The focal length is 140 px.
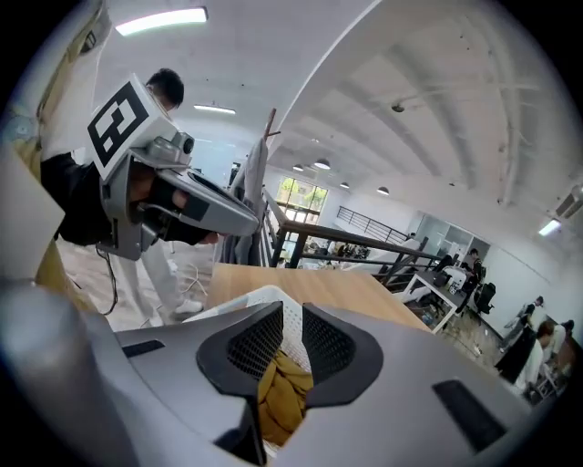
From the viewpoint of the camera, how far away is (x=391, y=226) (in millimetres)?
5720

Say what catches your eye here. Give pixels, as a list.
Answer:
- garment (278,398)

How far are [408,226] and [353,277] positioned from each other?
613.6 centimetres

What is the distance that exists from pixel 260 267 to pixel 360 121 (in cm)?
435.6

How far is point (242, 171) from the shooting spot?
834 mm

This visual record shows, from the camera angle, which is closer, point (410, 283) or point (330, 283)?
point (330, 283)

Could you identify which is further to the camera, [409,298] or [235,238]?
[409,298]

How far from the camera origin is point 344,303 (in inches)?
27.88

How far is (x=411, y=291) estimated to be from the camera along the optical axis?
2093mm

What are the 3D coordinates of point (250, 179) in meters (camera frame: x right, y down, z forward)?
(-0.258, -0.345, 0.798)

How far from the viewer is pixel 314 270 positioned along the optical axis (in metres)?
0.95

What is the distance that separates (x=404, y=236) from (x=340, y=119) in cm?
535.9

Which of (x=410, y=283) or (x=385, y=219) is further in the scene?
(x=385, y=219)

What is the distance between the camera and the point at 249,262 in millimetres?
1112

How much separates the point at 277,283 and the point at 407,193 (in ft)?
22.70

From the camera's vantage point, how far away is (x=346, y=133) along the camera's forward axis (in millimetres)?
3641

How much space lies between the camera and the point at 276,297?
356mm

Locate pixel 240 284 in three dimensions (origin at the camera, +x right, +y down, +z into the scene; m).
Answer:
(-0.262, 0.249, 0.652)
